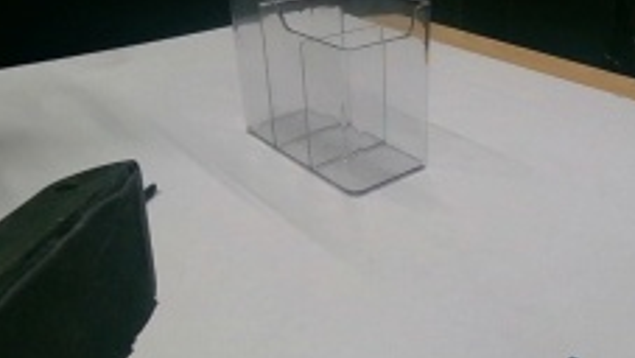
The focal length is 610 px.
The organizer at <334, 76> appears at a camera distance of 0.317 m.
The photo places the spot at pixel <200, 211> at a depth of 0.343 m.
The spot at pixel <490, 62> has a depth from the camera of 0.540 m.
